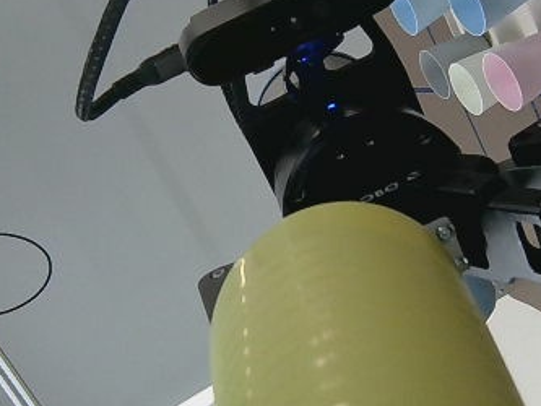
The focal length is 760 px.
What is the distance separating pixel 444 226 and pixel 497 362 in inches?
3.88

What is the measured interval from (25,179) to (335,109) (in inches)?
68.29

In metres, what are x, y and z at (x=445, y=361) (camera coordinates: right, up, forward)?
(0.031, -0.028, 0.130)

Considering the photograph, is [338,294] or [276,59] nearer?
[338,294]

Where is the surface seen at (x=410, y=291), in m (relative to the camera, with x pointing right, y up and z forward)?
(0.028, -0.018, 0.150)

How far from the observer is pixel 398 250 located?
164 mm

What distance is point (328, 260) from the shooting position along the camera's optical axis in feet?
0.527

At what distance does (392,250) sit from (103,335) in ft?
6.405

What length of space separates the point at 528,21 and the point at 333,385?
0.867 meters

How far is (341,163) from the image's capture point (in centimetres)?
27.5

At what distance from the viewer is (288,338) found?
0.472 ft

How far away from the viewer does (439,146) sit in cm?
27.7

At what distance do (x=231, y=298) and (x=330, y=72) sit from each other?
0.151 m

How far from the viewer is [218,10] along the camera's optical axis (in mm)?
274

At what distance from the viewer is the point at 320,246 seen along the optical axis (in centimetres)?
16.7

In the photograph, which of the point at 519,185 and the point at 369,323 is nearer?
the point at 369,323

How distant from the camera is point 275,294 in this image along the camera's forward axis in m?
0.159

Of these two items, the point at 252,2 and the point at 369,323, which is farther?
the point at 252,2

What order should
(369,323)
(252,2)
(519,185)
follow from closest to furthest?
(369,323)
(519,185)
(252,2)

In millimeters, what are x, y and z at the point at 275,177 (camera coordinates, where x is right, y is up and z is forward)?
(2, 10, 310)

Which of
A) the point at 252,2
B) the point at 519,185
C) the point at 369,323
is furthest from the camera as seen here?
the point at 252,2

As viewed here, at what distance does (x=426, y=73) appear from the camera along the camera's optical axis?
107.1 centimetres

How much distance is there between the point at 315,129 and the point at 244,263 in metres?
0.108
